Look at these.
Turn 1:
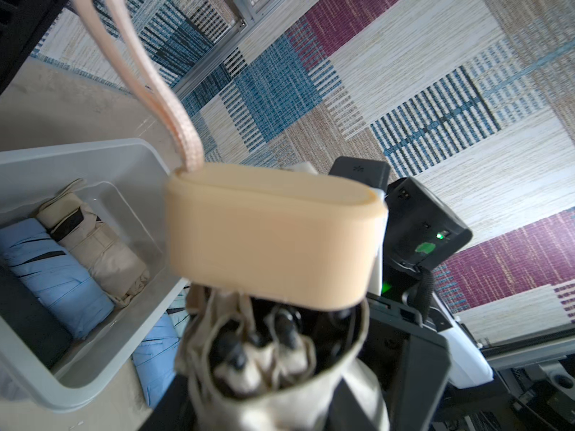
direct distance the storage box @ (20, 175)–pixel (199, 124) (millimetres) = 581
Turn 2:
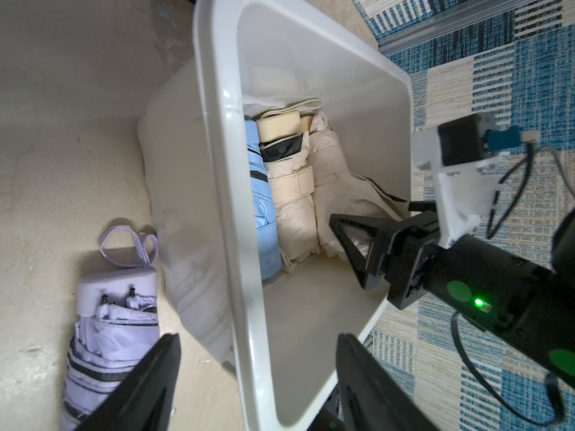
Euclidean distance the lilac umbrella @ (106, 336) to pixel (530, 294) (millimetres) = 282
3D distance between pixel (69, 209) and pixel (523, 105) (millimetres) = 734
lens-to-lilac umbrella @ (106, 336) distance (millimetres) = 148
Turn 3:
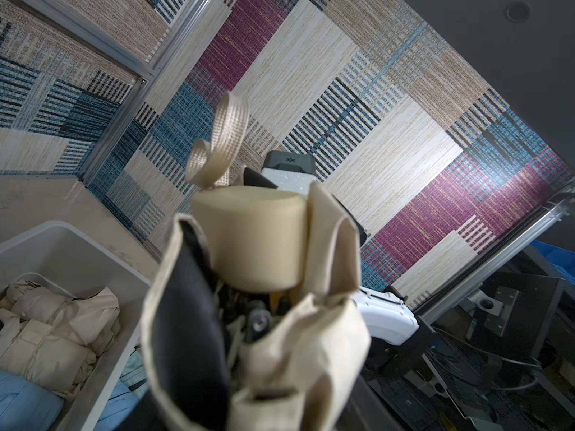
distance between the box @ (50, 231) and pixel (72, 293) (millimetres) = 115
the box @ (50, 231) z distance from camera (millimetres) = 348
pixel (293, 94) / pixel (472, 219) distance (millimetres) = 542
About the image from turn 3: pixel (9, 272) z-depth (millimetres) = 317
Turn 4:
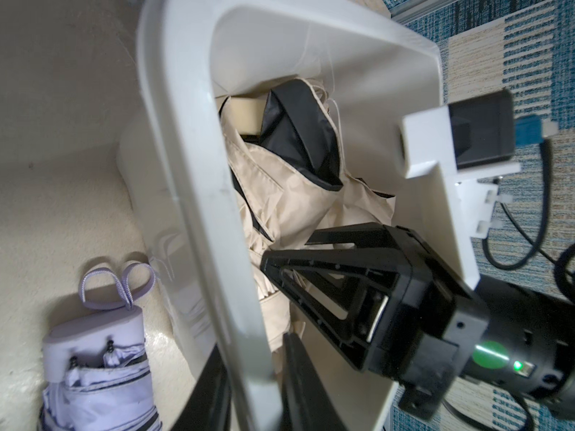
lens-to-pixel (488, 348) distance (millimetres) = 143
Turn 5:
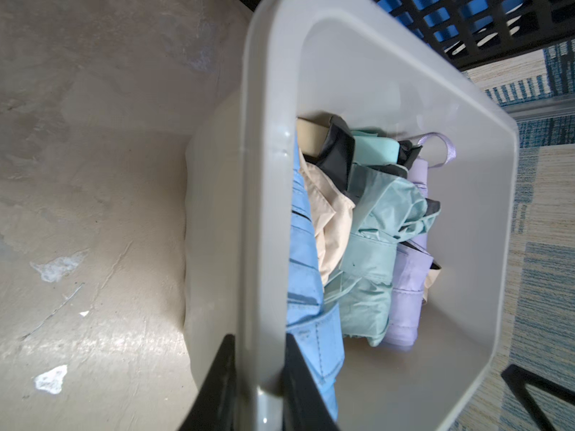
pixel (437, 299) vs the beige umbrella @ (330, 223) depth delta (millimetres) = 121
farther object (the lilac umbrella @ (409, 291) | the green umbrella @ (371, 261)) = lilac umbrella
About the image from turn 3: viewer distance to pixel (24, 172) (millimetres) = 548
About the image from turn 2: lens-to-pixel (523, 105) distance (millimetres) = 517
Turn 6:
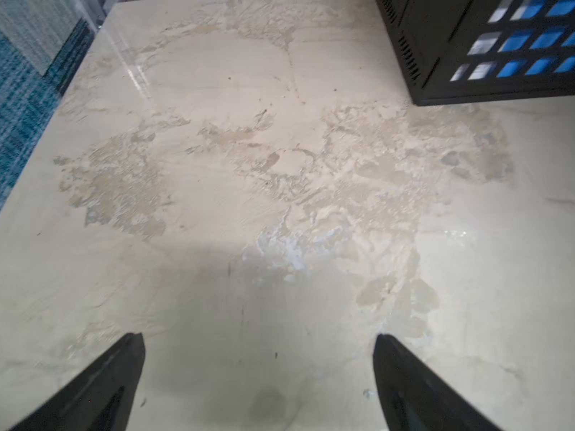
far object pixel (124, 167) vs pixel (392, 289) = pixel (124, 167)
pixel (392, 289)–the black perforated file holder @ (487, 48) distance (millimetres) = 177
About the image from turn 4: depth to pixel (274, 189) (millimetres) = 202
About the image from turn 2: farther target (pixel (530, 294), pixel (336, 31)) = pixel (530, 294)
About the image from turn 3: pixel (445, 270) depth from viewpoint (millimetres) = 682
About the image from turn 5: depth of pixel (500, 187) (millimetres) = 263
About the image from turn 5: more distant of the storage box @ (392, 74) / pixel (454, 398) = pixel (454, 398)
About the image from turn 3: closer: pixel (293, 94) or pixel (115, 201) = pixel (293, 94)
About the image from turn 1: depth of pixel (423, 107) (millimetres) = 587
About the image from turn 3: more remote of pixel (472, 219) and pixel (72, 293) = pixel (472, 219)
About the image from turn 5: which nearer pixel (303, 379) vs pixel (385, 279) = pixel (303, 379)
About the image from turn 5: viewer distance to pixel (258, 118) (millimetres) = 70
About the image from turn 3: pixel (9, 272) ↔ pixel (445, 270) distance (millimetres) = 902
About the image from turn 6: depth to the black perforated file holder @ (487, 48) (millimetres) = 188
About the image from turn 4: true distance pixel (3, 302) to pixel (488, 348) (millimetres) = 265
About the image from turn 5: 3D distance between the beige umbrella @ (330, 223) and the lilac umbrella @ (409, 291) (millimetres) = 118
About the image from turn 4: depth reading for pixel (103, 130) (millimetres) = 149
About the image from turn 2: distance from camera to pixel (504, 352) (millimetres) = 528
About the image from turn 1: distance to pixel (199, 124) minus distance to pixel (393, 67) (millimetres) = 163
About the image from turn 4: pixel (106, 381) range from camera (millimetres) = 129
